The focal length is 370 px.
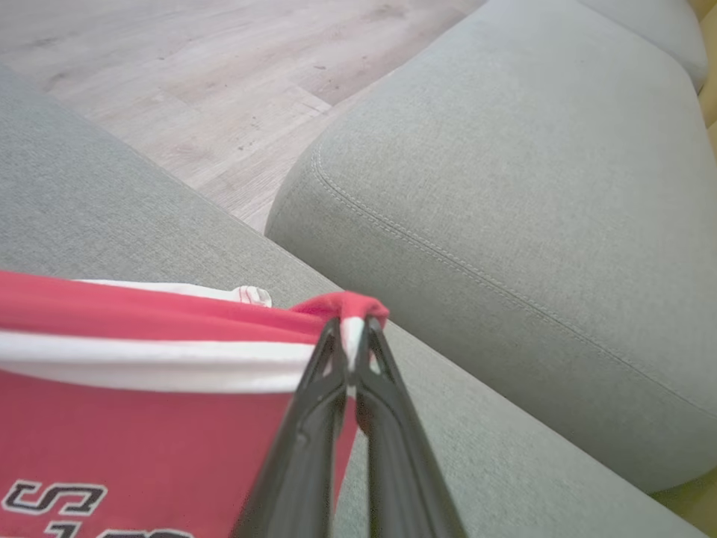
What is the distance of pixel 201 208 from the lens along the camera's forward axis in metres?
0.271

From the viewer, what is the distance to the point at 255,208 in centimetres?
77.3

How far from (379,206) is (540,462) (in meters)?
0.259

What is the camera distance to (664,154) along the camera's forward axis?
0.581 m

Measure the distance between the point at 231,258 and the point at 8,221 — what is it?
0.133 m

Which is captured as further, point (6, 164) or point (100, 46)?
point (100, 46)

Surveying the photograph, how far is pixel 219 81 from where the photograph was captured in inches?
40.60

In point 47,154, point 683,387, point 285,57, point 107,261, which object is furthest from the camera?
point 285,57

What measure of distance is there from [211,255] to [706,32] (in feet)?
6.785

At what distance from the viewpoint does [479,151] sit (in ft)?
1.418

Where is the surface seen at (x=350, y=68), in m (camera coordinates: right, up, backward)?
(-0.027, 0.660, -1.265)

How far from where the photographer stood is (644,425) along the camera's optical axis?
34.8 centimetres

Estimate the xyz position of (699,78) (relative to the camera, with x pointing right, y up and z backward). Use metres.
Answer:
(1.024, 0.574, -1.130)

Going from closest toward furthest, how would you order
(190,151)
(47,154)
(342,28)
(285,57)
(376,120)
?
(47,154)
(376,120)
(190,151)
(285,57)
(342,28)

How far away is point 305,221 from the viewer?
1.299ft

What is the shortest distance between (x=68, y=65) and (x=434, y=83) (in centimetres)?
96.2

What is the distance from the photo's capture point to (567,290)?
1.160 ft

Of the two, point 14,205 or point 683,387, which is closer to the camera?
point 14,205

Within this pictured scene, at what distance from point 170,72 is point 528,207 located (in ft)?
3.342

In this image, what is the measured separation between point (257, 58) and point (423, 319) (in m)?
1.108

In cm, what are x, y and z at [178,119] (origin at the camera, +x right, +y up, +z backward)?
(-43.6, 36.3, -90.5)

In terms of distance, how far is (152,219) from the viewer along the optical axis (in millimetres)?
250

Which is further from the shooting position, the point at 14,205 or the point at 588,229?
the point at 588,229
